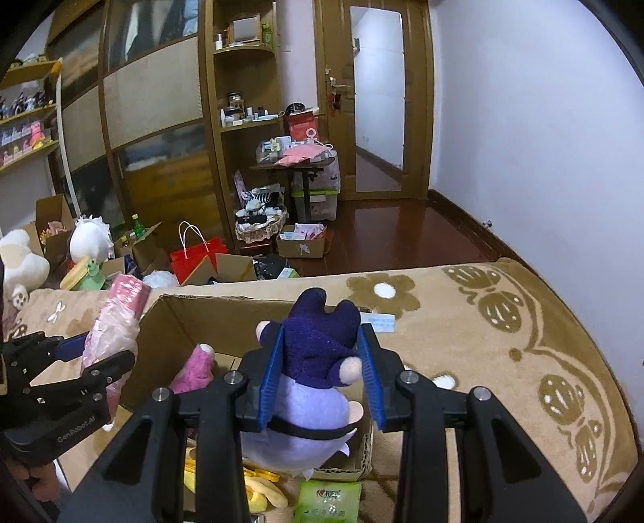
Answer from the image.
The surface at 417,196 sits 1.98 metres from the camera.
For the surface at 335,251 versus the surface at 369,224, closer to the camera is the surface at 335,251.
Relative to the camera, the surface at 332,54 sits at a depth of 1.27 metres.
distance from the surface at 211,122 to the surface at 387,387 is roughly 1.30 metres
With the surface at 211,122 set to zero depth, the surface at 364,188 sits at 0.96 metres.
Seen from the camera, the surface at 387,387 lies at a depth of 0.07 metres.
